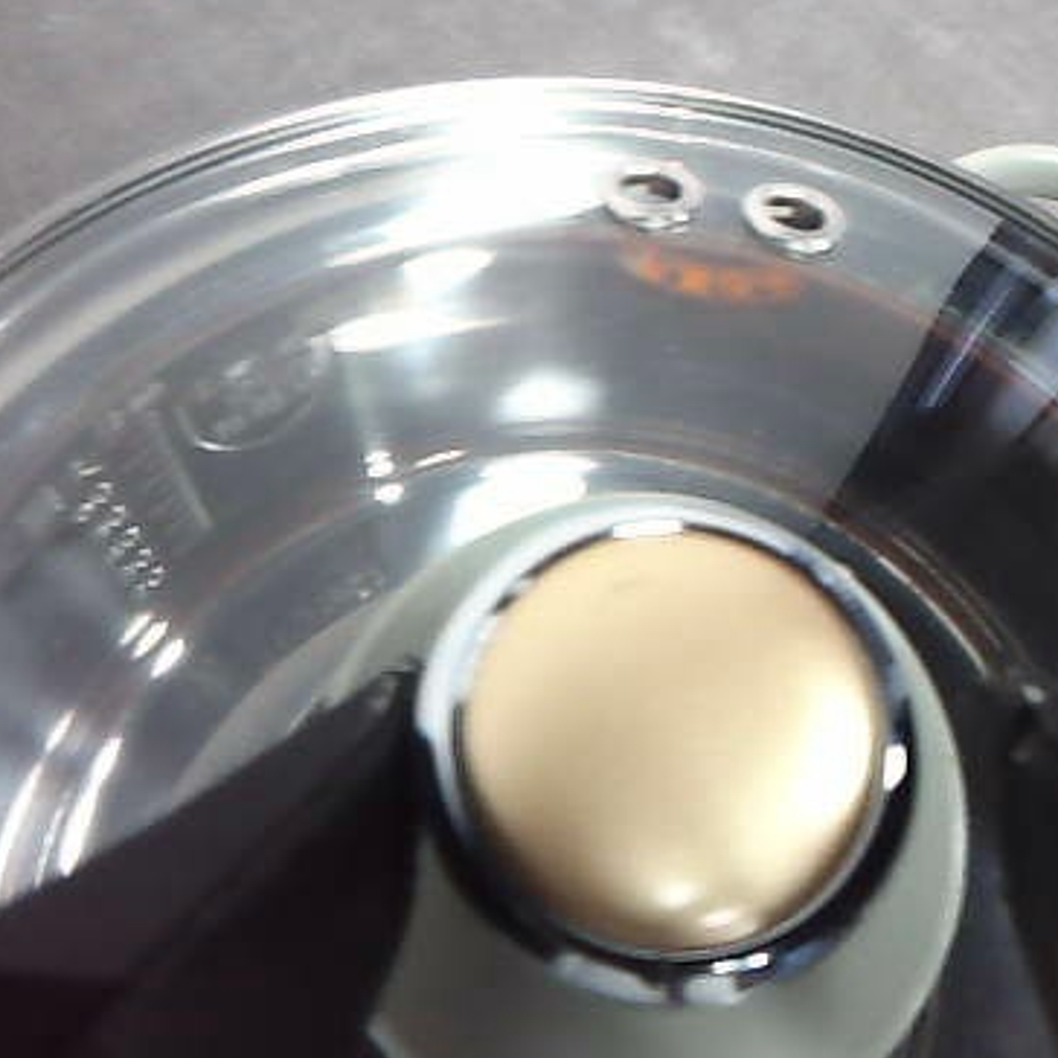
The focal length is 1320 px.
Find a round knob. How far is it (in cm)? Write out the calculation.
Pixel: (672, 728)
Opposite edges: (460, 742), (882, 742)
Apparent span = 882 - 460 = 422 px
True span ≈ 4.0 cm
Depth = focal length × true span / apparent span = 1320 × 4.0 / 422 = 12.5 cm
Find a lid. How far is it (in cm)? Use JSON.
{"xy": [655, 402], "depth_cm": 24.4}
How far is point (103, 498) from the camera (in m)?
0.208
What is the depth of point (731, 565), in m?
0.133
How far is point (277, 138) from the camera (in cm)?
21.2
